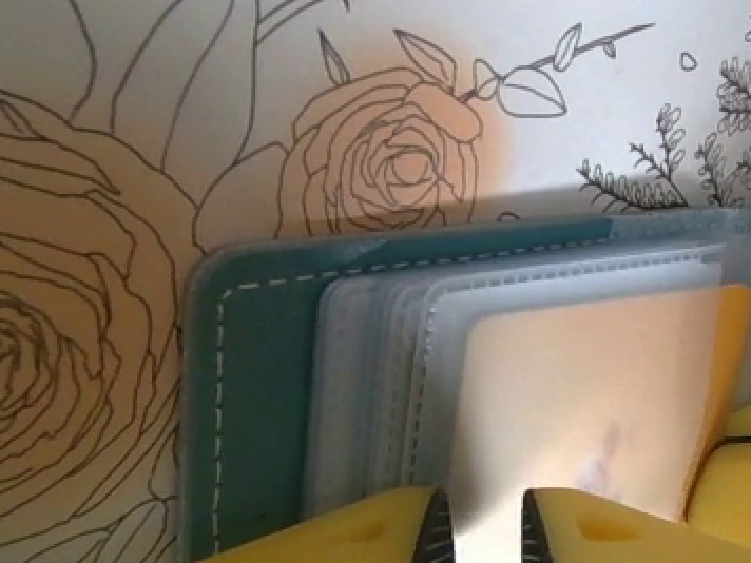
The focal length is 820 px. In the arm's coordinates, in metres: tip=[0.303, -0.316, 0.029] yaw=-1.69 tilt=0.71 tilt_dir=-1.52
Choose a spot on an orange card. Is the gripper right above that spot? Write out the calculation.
Orange card: at (598, 414)
Where the gripper would land: (441, 491)
Gap right in the picture ≈ 0.025 m
Gap up in the picture ≈ 0.002 m
Picture right, in the arm's axes = (cos(yaw), sin(yaw)) = (cos(-1.69), sin(-1.69)) = (-0.119, -0.993)
Picture up, in the arm's axes = (-sin(yaw), cos(yaw)) = (0.993, -0.119)
Move = gap right × picture right + gap up × picture up = 0.025 × (-0.119, -0.993) + 0.002 × (0.993, -0.119) = (-0.001, -0.025) m
Goal = tip + move = (0.303, -0.316) + (-0.001, -0.025) = (0.302, -0.341) m
Length of the move = √((-0.001)² + (-0.025)²) = 0.025 m
Lined up (within 0.02 m)? 0.025 ≥ 0.02, so no
